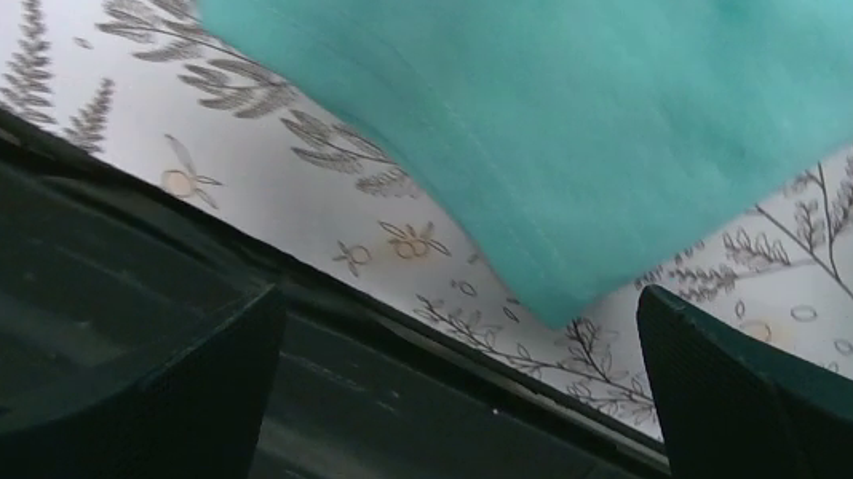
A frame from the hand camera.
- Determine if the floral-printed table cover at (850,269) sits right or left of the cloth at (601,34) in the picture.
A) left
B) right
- B
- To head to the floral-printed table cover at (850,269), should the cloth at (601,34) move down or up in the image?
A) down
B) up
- A
